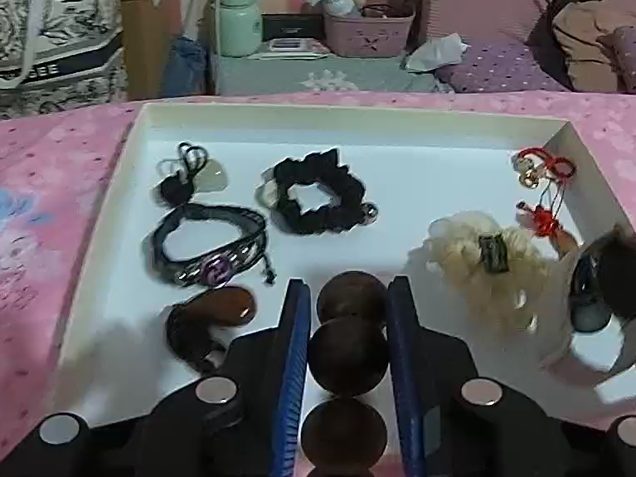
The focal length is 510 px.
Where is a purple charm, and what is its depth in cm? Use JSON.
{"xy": [215, 270], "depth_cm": 26.7}
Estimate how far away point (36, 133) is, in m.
0.348
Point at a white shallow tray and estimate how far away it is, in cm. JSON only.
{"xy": [422, 166], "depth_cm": 36.9}
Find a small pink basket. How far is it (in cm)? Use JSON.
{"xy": [357, 38], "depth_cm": 107.7}
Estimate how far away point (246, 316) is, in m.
0.257
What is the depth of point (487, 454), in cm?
6.7
